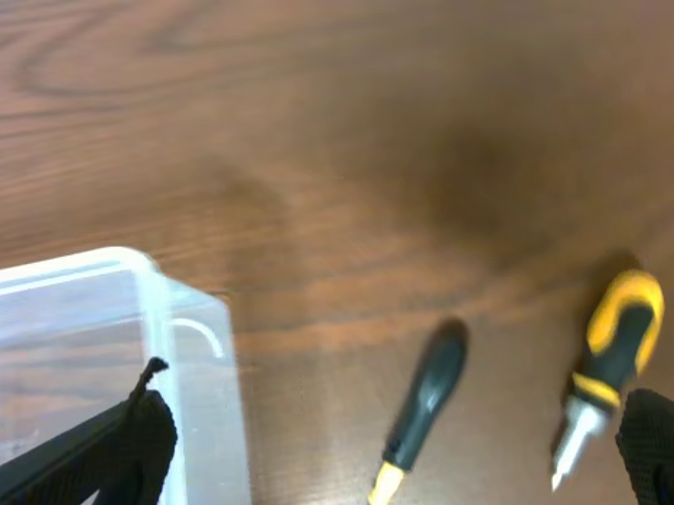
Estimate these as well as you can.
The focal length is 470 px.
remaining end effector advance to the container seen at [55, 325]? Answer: Still 173 mm.
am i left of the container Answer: Nope.
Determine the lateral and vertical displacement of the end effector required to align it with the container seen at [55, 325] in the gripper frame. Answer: You'd move 212 mm left and 88 mm down.
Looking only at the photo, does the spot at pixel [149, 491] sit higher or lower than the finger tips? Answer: The spot at pixel [149, 491] is lower in the photo.
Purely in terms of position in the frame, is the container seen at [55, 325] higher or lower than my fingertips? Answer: In the frame, the container seen at [55, 325] appears higher than the fingertips.
